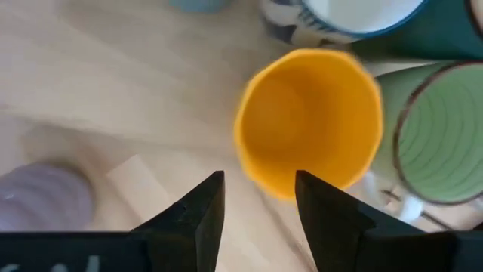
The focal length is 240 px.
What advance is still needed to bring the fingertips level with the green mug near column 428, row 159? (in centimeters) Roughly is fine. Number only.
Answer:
5
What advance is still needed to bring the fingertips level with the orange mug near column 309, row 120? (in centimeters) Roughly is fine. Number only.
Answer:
12
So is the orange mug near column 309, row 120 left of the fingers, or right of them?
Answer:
right
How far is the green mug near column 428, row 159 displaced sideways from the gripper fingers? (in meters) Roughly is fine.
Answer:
0.12 to the right
